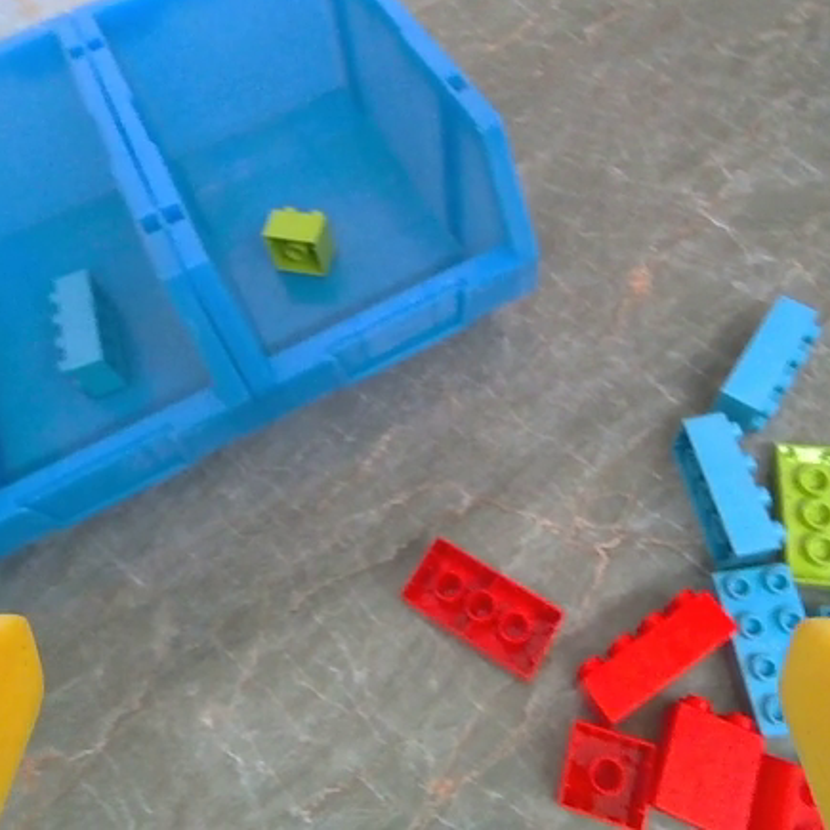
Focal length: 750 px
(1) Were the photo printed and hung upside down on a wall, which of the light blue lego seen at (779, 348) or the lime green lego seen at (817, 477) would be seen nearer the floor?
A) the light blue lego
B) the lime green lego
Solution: A) the light blue lego
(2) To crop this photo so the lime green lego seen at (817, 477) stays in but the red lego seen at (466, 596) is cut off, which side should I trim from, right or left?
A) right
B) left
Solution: B) left
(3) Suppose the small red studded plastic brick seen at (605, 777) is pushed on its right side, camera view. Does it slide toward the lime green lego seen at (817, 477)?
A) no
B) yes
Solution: A) no
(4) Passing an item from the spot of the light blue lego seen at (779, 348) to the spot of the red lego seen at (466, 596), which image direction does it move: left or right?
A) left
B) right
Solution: A) left
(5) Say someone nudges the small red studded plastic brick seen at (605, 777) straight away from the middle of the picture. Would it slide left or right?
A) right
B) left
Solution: A) right
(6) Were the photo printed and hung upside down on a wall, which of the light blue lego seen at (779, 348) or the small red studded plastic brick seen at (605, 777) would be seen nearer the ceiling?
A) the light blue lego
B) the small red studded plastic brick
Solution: B) the small red studded plastic brick
